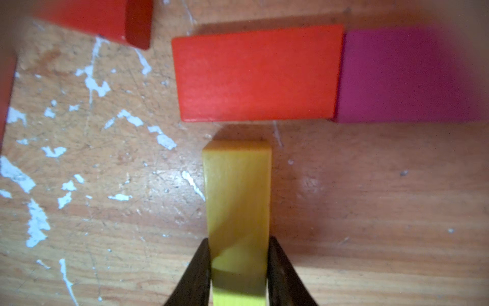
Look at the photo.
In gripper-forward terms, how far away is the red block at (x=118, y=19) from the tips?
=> About 0.010 metres
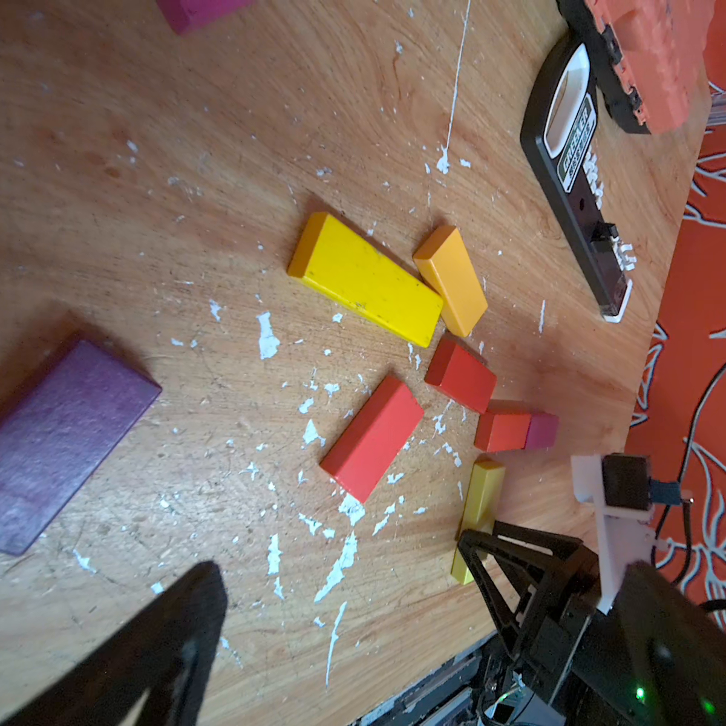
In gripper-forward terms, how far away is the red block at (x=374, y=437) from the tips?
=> About 0.115 metres
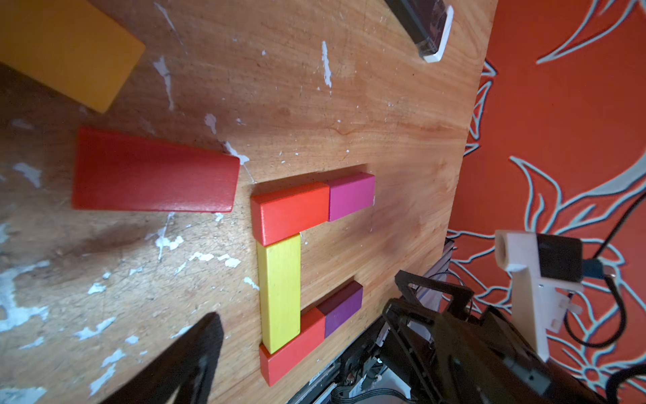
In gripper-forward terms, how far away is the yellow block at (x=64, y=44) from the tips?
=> About 0.026 metres
